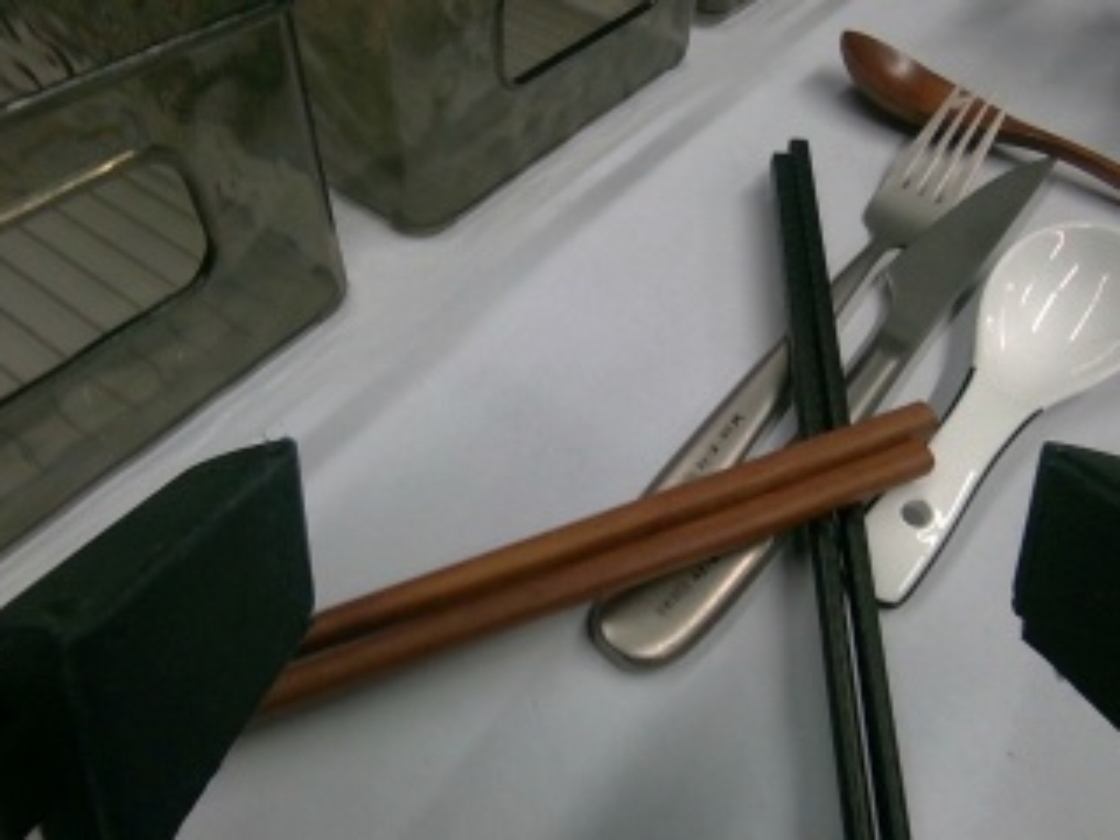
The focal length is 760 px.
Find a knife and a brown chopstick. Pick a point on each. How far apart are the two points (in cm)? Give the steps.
Knife: at (652, 621), depth ~ 14.7 cm
Brown chopstick: at (652, 533), depth ~ 14.7 cm
Offset across the image ~ 1.7 cm
Depth offset = 14.7 - 14.7 = 0.0 cm
Distance = sqrt(offset across the image**2 + depth offset**2) = sqrt(1.7**2 + 0.0**2) = 1.7 cm
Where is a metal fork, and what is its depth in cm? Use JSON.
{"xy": [932, 169], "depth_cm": 25.4}
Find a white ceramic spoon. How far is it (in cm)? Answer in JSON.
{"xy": [1072, 313], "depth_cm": 20.1}
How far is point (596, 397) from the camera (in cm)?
18.7
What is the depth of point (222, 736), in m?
0.071
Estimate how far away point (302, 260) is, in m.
0.176
